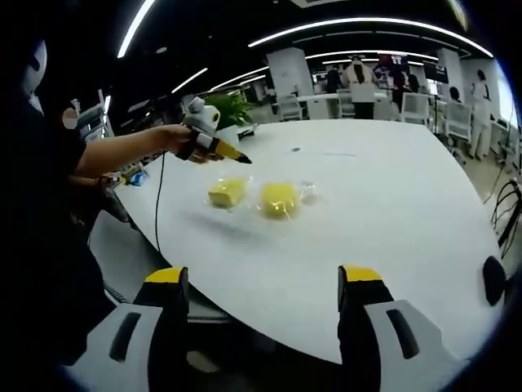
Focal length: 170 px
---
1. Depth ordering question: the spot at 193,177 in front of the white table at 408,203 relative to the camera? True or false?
false
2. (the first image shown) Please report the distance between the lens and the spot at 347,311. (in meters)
0.064 m
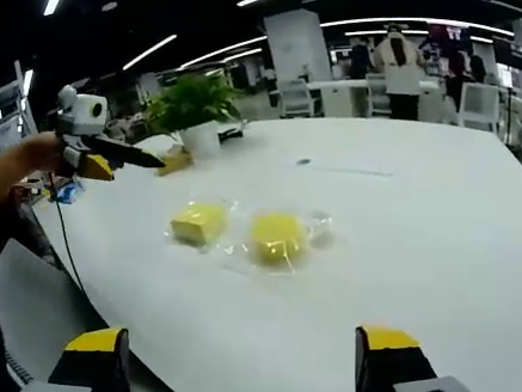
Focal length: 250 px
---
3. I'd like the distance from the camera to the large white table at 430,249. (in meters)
0.304 m
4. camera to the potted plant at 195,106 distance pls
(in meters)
0.837 m
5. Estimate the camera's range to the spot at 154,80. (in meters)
4.959 m
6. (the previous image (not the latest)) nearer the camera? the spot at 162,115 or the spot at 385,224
the spot at 385,224
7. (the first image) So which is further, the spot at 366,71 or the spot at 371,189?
the spot at 366,71
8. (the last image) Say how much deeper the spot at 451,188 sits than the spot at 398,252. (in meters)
0.111 m
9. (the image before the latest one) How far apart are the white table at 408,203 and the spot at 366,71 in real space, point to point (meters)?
2.582 m
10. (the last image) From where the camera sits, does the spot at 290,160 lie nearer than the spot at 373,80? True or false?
true
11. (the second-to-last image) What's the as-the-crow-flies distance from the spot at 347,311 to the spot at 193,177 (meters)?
0.777 m
